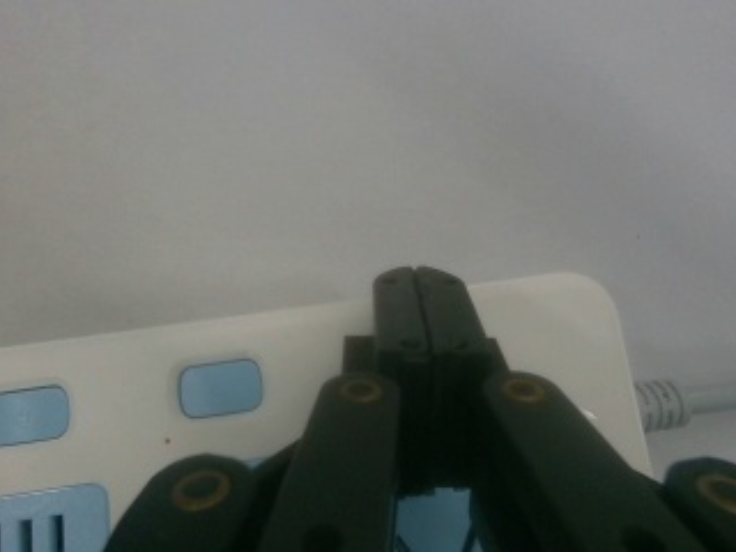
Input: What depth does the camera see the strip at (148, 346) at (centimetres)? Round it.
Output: 11
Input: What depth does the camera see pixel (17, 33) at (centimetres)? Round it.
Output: 15
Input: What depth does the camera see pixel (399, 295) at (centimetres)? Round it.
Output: 9
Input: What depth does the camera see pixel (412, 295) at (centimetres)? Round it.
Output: 9
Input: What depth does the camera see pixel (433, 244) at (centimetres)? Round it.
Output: 15
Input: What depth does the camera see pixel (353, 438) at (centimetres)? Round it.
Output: 6
